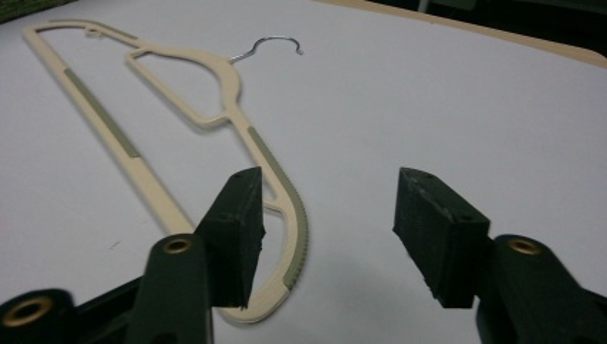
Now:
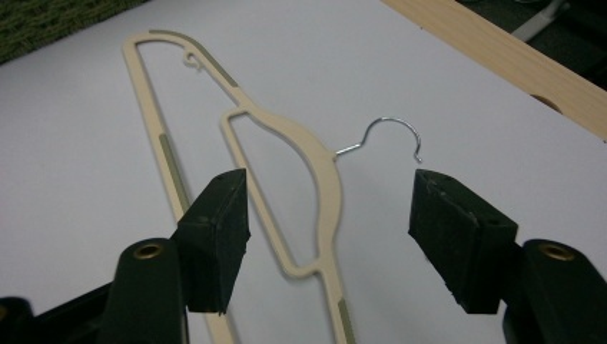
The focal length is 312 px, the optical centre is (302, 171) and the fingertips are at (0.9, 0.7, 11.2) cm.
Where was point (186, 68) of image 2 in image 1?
[89, 39]
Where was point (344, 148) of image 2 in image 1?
[236, 55]
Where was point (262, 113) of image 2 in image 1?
[162, 49]
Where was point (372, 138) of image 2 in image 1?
[261, 50]
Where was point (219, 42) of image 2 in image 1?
[118, 21]
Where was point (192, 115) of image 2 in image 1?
[97, 60]
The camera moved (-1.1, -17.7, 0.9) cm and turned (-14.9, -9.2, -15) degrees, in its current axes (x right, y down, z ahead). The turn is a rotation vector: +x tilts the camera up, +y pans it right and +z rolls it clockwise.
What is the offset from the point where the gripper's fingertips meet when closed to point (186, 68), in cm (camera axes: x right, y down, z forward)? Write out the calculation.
Same point in image 1: (89, 39)
Lens distortion: small
With the camera's turn undone = (89, 39) rotated by (14.9, 9.2, 15) degrees = (179, -105)
Shift in y = -105 - 68 = -173 px
Pixels from centre = -105 - 171 = -276 px
Depth = (focal length * move down - pixels from centre * move ahead) / shift = (312 * (-17.7) - (-276) * 0.9) / (-173) = (-5522.4 - (-248.4)) / (-173) = -5274 / (-173) = 30.5 cm
Right of the camera = (x - centre x) * depth / focal length = (186 - 302) * 30.5 / 312 = -11.3 cm
Down from the camera = (y - centre y) * depth / focal length = (68 - 171) * 30.5 / 312 = -10.1 cm
Offset = (right, down, depth) - fingertips = (-11.3, -10.1, 30.5) - (0.9, 0.7, 11.2) = (-12.2, -10.8, 19.3) cm
Between the fingers? no
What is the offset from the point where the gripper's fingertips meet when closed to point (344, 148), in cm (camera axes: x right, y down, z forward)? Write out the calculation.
Same point in image 1: (236, 55)
Lens distortion: small
With the camera's turn undone = (236, 55) rotated by (14.9, 9.2, 15) degrees = (329, -55)
Shift in y = -55 - 148 = -203 px
Pixels from centre = -55 - 171 = -226 px
Depth = (focal length * move down - pixels from centre * move ahead) / shift = (312 * (-17.7) - (-226) * 0.9) / (-203) = (-5522.4 - (-203.4)) / (-203) = -5319 / (-203) = 26.2 cm
Right of the camera = (x - centre x) * depth / focal length = (344 - 302) * 26.2 / 312 = 3.5 cm
Down from the camera = (y - centre y) * depth / focal length = (148 - 171) * 26.2 / 312 = -1.9 cm
Offset = (right, down, depth) - fingertips = (3.5, -1.9, 26.2) - (0.9, 0.7, 11.2) = (2.6, -2.6, 15.0) cm
Between the fingers? no
